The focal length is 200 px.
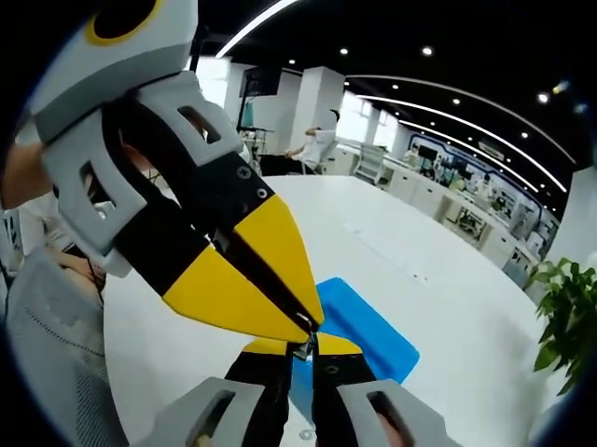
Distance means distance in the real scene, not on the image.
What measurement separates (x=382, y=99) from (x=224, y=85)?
11.975ft

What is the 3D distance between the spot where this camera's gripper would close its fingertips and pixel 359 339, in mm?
163

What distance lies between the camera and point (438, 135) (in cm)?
416.3

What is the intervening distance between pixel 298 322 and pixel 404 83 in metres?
4.375

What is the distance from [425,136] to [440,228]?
5731 mm

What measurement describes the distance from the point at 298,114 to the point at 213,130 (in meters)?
4.031

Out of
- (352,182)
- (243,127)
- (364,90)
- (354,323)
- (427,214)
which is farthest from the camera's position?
(364,90)

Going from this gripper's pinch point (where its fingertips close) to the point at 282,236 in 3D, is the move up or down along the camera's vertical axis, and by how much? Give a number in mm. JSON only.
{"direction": "up", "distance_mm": 62}

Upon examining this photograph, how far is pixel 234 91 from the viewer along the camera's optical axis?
3.038 m

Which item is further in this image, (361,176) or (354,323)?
(361,176)

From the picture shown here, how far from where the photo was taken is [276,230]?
0.203ft

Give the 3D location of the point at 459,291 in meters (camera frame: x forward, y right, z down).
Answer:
(0.378, 0.412, 0.141)

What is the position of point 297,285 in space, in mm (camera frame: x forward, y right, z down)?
(63, -1, 16)

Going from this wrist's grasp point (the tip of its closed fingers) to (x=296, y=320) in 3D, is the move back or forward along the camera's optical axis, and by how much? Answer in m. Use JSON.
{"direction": "back", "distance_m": 0.064}

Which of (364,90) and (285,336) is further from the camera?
(364,90)

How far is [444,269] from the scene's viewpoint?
0.450 meters

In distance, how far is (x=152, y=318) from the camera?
0.662 ft

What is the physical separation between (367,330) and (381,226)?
0.417m

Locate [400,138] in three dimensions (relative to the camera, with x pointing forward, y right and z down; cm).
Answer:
(495.9, 305.1, -303.0)

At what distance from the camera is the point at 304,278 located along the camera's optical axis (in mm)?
64

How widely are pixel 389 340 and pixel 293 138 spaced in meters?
4.007

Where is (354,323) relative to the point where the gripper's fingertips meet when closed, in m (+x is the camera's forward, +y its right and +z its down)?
(0.129, 0.072, 0.062)

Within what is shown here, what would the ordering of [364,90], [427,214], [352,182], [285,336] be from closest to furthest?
1. [285,336]
2. [352,182]
3. [427,214]
4. [364,90]

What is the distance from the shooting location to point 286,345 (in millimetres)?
85

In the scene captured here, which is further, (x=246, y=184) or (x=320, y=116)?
(x=320, y=116)

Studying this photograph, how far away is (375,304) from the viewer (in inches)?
12.34

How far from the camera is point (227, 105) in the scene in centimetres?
313.5
